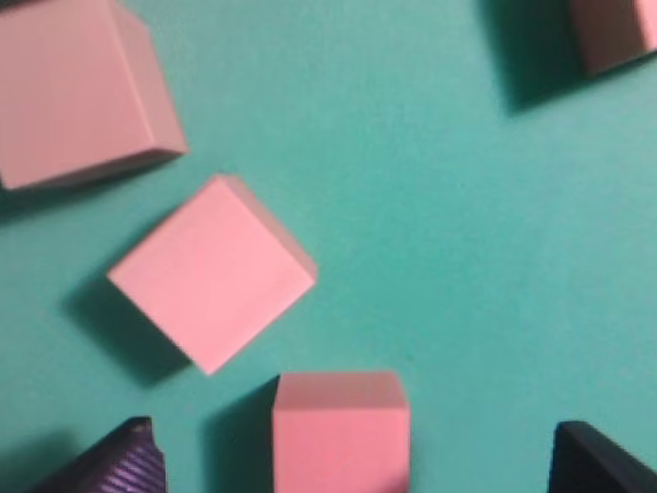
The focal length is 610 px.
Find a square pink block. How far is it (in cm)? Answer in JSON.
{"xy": [221, 269], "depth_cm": 12.5}
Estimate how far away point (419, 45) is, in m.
0.15
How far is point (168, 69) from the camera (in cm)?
14.4
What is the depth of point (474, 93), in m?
0.15
